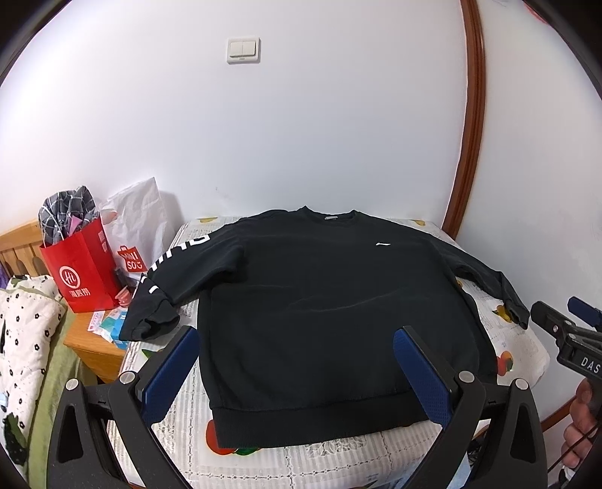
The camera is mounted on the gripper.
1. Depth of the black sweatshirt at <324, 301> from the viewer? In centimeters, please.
About 40.6 centimetres.
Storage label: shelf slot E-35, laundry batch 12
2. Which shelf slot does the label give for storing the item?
Slot E-35
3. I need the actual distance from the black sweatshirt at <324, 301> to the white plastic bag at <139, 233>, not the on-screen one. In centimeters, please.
About 53.2 centimetres.
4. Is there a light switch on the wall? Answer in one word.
Yes
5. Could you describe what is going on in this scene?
A black long-sleeved top is spread out on a table covered with a light, fruit-patterned cloth, with gripper jaws reaching in from the bottom of the view. To the left are shopping bags on a small wooden stand beside a bed. On the right, a hand is near another black device.
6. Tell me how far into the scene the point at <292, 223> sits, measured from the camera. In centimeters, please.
About 63.2 centimetres.
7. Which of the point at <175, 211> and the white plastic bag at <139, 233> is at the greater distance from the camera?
The point at <175, 211>.
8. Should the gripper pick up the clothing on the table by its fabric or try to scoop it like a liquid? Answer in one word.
Fabric
